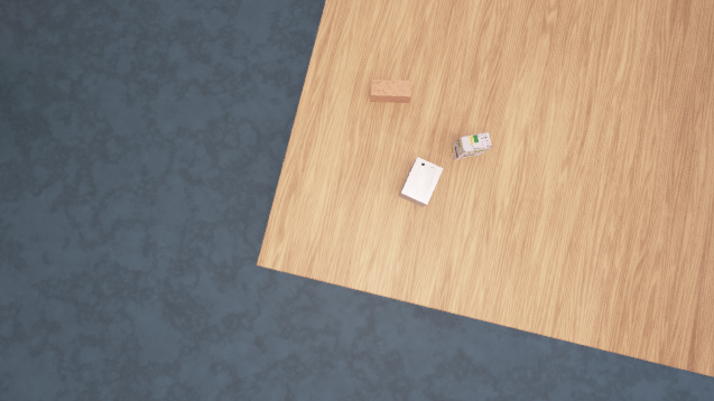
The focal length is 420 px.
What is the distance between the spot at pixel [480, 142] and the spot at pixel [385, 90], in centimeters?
Approximately 20.7 cm.
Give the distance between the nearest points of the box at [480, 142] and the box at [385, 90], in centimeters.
Approximately 12.2 cm.
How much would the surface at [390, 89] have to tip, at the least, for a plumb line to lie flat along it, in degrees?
Approximately 90 deg.
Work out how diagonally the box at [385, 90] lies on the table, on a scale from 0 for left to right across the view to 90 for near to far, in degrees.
Approximately 2 deg.
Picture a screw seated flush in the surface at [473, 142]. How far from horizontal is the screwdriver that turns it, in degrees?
Approximately 89 deg.
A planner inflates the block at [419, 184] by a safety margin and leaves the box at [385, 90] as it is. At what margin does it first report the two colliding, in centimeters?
Approximately 12.1 cm.
